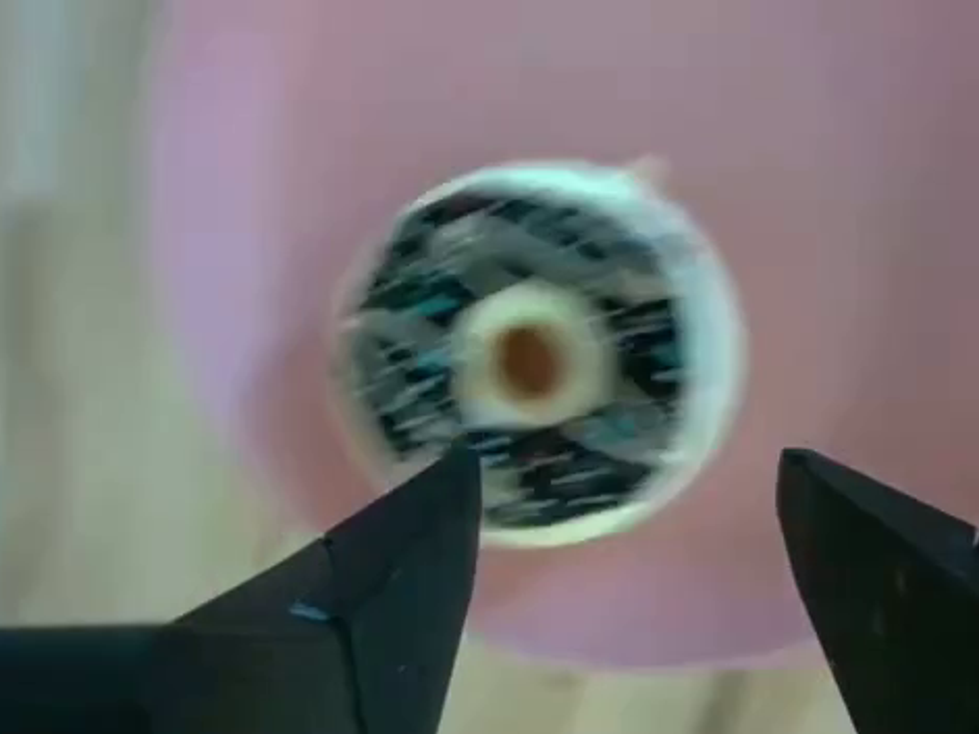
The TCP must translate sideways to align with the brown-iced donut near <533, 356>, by 2.2 centimeters left.
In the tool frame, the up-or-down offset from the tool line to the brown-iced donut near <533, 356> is 0.7 centimeters up.
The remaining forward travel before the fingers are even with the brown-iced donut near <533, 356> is 4.6 centimeters.
